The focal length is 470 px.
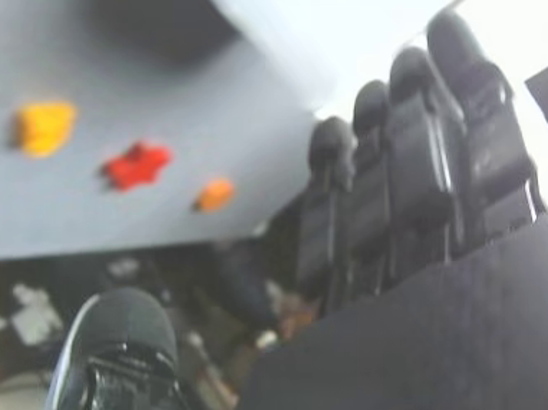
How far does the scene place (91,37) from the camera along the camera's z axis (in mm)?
333

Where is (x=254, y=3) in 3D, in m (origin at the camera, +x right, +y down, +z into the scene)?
(-0.008, -0.090, 0.217)

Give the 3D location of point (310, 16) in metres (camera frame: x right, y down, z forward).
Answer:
(0.016, -0.081, 0.205)

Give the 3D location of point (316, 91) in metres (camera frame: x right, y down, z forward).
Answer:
(0.018, -0.049, 0.203)

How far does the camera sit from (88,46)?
13.29 inches

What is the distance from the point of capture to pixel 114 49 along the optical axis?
0.35m

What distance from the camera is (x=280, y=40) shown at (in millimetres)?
211

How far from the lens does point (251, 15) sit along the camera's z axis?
0.713 feet

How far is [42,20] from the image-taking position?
302mm

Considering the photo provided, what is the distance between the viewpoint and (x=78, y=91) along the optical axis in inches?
14.44

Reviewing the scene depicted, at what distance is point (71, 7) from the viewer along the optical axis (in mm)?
305

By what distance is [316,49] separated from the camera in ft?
0.67
